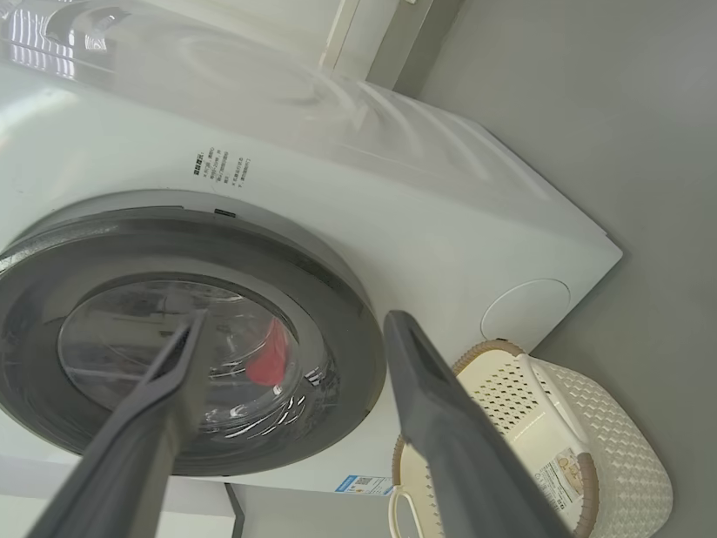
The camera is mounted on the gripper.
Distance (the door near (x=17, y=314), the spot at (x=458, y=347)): 51.9 centimetres.
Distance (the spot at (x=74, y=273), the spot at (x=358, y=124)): 36.1 centimetres.
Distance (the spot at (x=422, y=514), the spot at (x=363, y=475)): 19.1 centimetres.
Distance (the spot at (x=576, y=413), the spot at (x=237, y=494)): 194.5 centimetres.
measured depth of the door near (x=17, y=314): 38.3 centimetres.
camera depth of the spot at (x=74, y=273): 37.2 centimetres.
